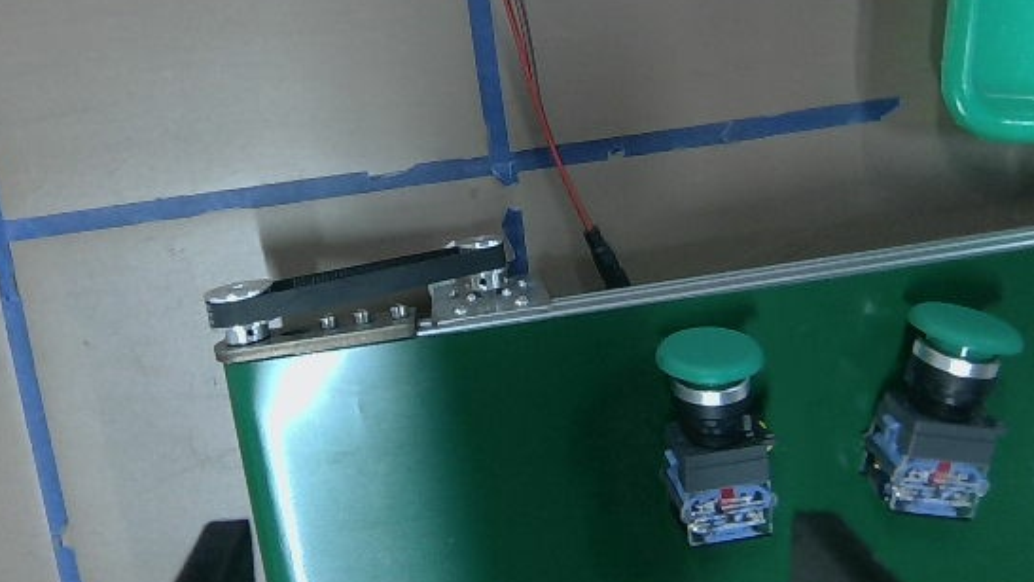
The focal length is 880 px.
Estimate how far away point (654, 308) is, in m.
0.340
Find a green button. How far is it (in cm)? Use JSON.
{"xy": [703, 357], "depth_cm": 32.8}
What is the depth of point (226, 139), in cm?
40.2
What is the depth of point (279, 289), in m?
0.352
